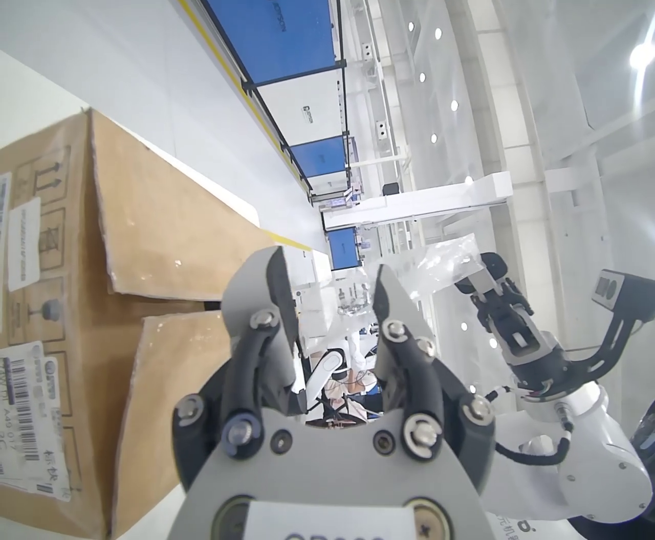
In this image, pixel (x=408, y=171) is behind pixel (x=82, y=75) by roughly 590.5 centimetres.
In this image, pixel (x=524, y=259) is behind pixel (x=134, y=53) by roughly 395.8 centimetres.
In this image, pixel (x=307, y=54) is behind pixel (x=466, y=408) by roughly 230.2 centimetres.
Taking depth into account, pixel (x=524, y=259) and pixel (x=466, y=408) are 640.4 centimetres apart.
